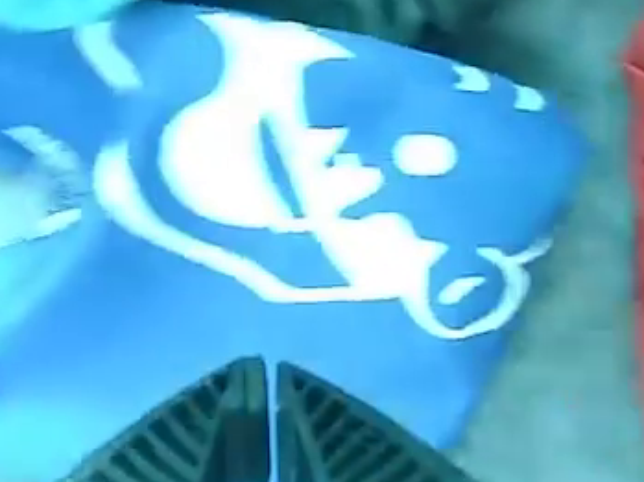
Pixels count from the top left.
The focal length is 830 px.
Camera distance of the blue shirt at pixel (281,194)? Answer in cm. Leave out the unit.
21.1
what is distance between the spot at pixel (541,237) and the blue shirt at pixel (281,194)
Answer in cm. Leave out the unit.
6.5
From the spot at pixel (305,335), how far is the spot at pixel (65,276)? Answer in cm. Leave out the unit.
6.6
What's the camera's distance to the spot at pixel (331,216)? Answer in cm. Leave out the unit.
21.0
